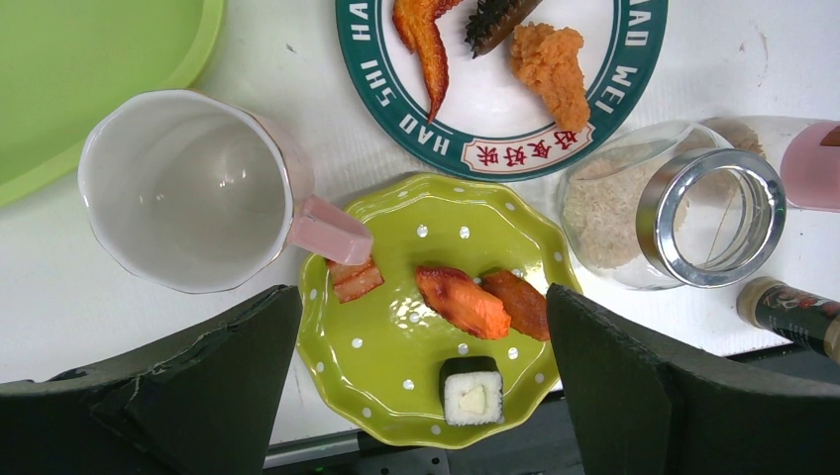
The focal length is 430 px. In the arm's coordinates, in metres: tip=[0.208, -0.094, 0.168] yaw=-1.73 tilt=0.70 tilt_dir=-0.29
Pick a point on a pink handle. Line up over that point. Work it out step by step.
Pink handle: pixel (328, 233)
Spot straight below the gripper: (401, 230)
Gap right in the picture ~ -0.037 m
Gap up in the picture ~ 0.013 m
Picture right, in the arm's axes = (cos(yaw), sin(yaw)) = (cos(-1.73), sin(-1.73)) = (-0.159, -0.987)
Picture up, in the arm's axes = (-sin(yaw), cos(yaw)) = (0.987, -0.159)
Move = gap right * picture right + gap up * picture up = -0.037 * (-0.159, -0.987) + 0.013 * (0.987, -0.159) = (0.019, 0.034) m
New position = tip + move = (0.208, -0.094) + (0.019, 0.034) = (0.227, -0.060) m
Distance to move = sqrt(0.019**2 + 0.034**2) = 0.039 m
Lined up to begin with (within 0.02 m)? 0.039 >= 0.02, so no
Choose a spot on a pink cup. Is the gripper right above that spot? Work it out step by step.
Pink cup: pixel (196, 183)
Spot straight below the gripper: (401, 230)
Gap right in the picture ~ -0.119 m
Gap up in the picture ~ 0.033 m
Picture right, in the arm's axes = (cos(yaw), sin(yaw)) = (cos(-1.73), sin(-1.73)) = (-0.159, -0.987)
Picture up, in the arm's axes = (-sin(yaw), cos(yaw)) = (0.987, -0.159)
Move = gap right * picture right + gap up * picture up = -0.119 * (-0.159, -0.987) + 0.033 * (0.987, -0.159) = (0.051, 0.112) m
New position = tip + move = (0.208, -0.094) + (0.051, 0.112) = (0.259, 0.018) m
Distance to move = sqrt(0.051**2 + 0.112**2) = 0.123 m
Lined up (within 0.02 m)? 0.123 >= 0.02, so no
